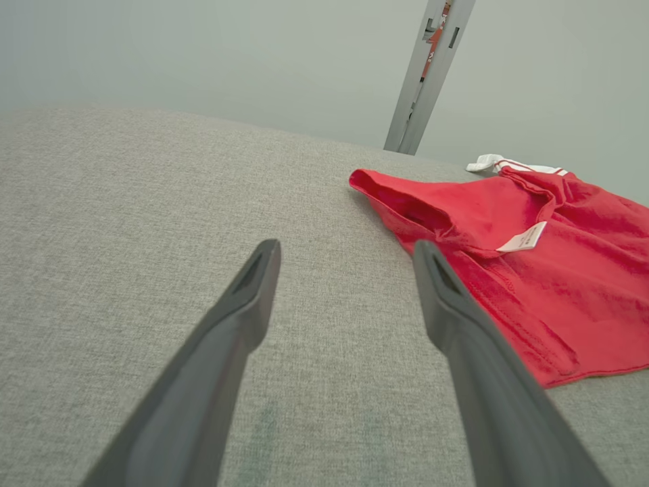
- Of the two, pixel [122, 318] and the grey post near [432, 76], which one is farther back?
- the grey post near [432, 76]
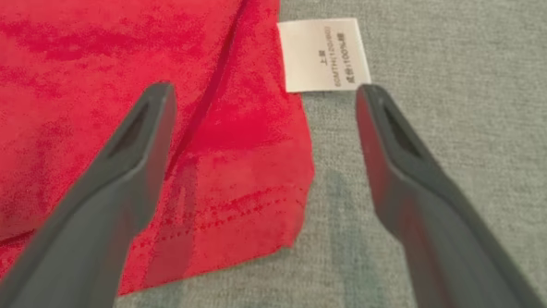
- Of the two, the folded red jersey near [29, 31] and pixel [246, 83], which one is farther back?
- pixel [246, 83]
